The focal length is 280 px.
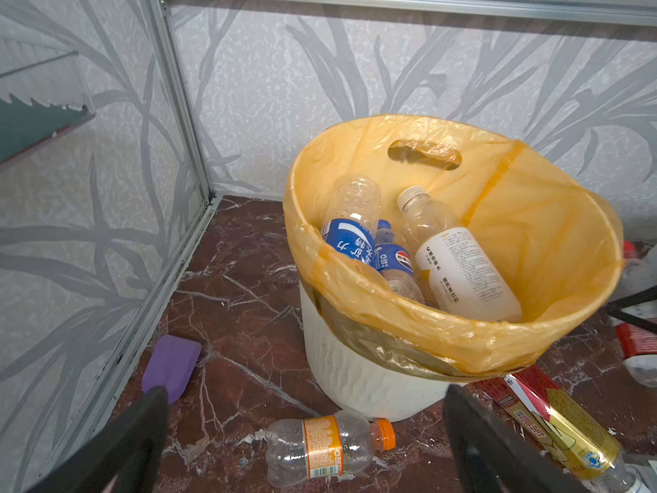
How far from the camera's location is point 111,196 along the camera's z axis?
424 millimetres

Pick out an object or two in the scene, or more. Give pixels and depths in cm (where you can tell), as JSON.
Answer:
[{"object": "smaller Pepsi bottle", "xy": [393, 258], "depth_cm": 31.2}, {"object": "clear blue-labelled bottle", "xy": [351, 230]}, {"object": "white-labelled bottle", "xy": [458, 273], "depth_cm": 29.3}]

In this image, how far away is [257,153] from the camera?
643 millimetres

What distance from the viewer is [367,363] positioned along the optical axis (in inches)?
9.92

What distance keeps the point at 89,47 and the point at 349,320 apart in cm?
49.3

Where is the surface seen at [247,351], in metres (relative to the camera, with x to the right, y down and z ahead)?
(-0.134, 0.160, 0.440)

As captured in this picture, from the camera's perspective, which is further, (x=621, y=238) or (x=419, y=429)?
(x=419, y=429)

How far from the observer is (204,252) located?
561mm

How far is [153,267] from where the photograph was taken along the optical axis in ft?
1.809

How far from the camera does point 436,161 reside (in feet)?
1.177

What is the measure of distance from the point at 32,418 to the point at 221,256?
344 millimetres

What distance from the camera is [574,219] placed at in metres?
0.259

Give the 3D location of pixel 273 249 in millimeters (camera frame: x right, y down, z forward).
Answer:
(-120, 7, 584)

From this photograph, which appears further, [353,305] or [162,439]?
[353,305]

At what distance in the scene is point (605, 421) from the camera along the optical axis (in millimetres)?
434

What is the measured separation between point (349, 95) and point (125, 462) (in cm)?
58.8

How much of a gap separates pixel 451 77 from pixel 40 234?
2.217 feet

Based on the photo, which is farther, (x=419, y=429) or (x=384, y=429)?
(x=419, y=429)
